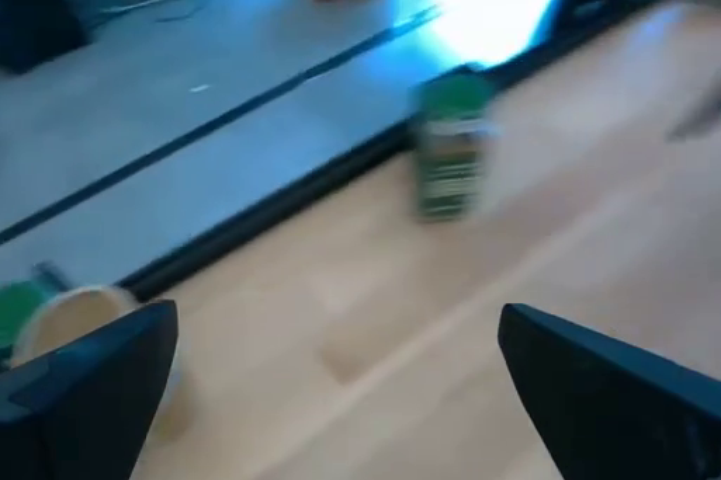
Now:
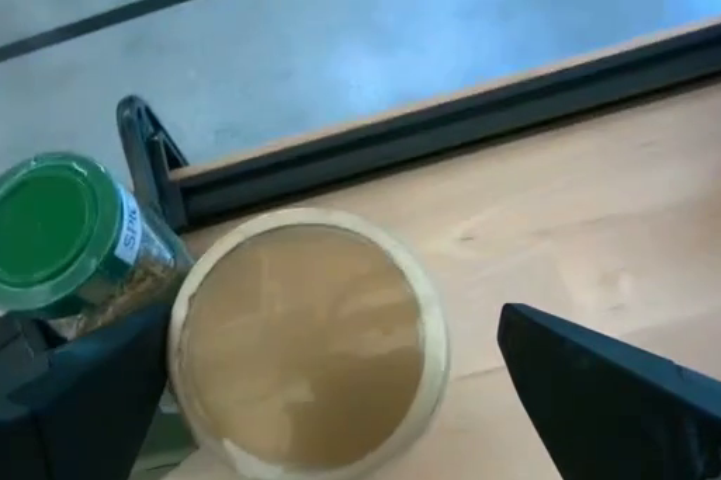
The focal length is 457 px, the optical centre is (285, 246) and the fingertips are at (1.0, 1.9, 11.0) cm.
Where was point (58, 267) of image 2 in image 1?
[20, 321]
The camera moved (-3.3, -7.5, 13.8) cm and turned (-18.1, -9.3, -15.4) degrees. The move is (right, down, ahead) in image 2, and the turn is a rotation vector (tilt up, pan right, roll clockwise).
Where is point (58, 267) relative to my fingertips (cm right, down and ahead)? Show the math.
Match in image 1: (20, 321)
Lens distortion: small
Corrected for the turn = (20, 321) rotated by (18.1, 9.3, 15.4) degrees = (116, 117)
Disparity in y = 117 − 267 = -150 px
Pixels from centre = 117 − 246 = -129 px
Depth = (focal length × move down − pixels from centre × move ahead) ÷ disparity = (457 × (-7.5) − (-129) × 13.8) ÷ (-150) = (-3427.5 − (-1780.2)) ÷ (-150) = -1647.3 ÷ (-150) = 11.0 cm
Right of the camera = (x − centre x) × depth ÷ focal length = (58 − 285) × 11.0 ÷ 457 = -5.5 cm
Down from the camera = (y − centre y) × depth ÷ focal length = (267 − 246) × 11.0 ÷ 457 = 0.5 cm
From the fingertips = (right, down, depth) − fingertips = (-5.5, 0.5, 11.0) − (1.0, 1.9, 11.0) = (-6.5, -1.4, 0.0) cm
Between the fingers? no
